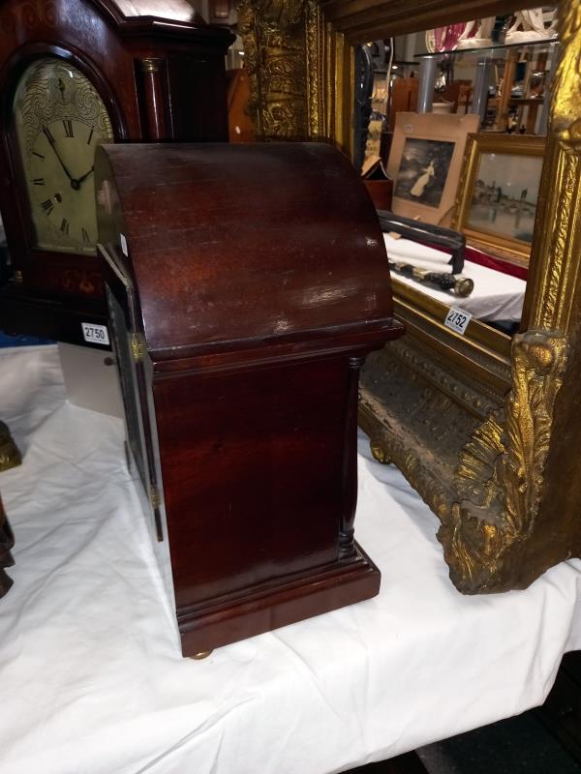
Distance of the clock dial seen at 59,152 from the lens? Measure in mm. A rough figure will do. Say it as you would aloud. Eight hundred thirty-six millimetres
Compare the depth of the gilded gesso ornament seen at 505,470 and the point at 437,439; which is closer to the camera? The gilded gesso ornament seen at 505,470
Depth ordering question: the point at 52,407 in front of the point at 544,449 relative to the camera? True or false? False
distance camera the point at 91,407
Measure in mm. A rough figure will do. Say it as you would aloud. One thousand ten millimetres
Estimate the true distance between the gilded gesso ornament seen at 505,470 and the point at 544,449. Measure in mm. A rough figure will do. Say it as you would aloud. Forty-one millimetres
How far is it from the clock dial seen at 59,152 over to the point at 437,439? Measure in mm. A rough figure will do. Say it as you would aloud. Five hundred twenty-three millimetres
Say how far the point at 52,407 is from the point at 91,407. Measure in mm. A rough figure will do. Say it as you would aloud. Fifty-three millimetres
